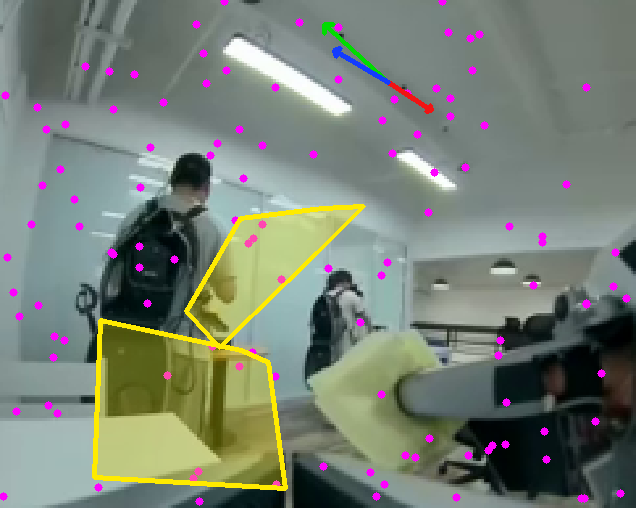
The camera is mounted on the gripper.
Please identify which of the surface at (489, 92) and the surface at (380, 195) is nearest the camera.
The surface at (489, 92)

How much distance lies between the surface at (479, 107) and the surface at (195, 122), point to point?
3.17m

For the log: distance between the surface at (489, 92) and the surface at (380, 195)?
2.11m

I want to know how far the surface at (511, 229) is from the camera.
4.57m

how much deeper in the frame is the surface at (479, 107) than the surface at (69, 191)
1.50m

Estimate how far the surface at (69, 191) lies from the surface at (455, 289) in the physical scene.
6.10m

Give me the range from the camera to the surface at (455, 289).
5.97m

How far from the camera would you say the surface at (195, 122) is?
2.86m

